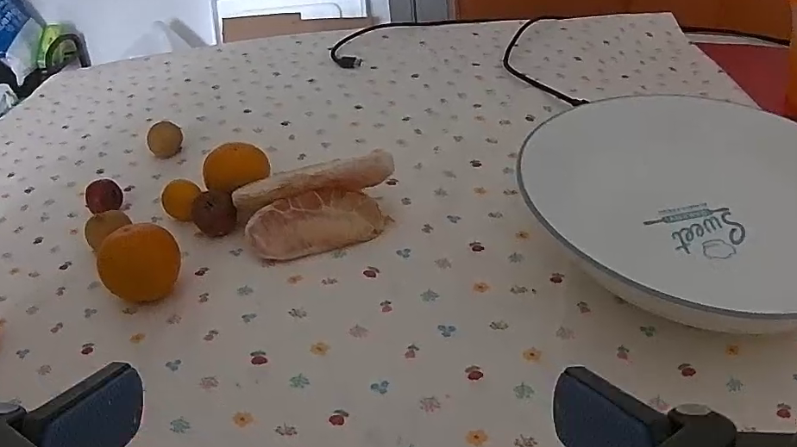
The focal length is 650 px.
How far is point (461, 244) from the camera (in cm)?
31.8
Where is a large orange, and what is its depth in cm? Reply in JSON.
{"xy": [141, 258], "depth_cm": 29.2}
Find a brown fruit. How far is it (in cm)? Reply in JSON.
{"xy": [213, 208], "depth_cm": 34.1}
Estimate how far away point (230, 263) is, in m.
0.324
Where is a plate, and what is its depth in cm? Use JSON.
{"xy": [721, 216], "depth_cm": 30.0}
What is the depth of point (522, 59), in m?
0.523
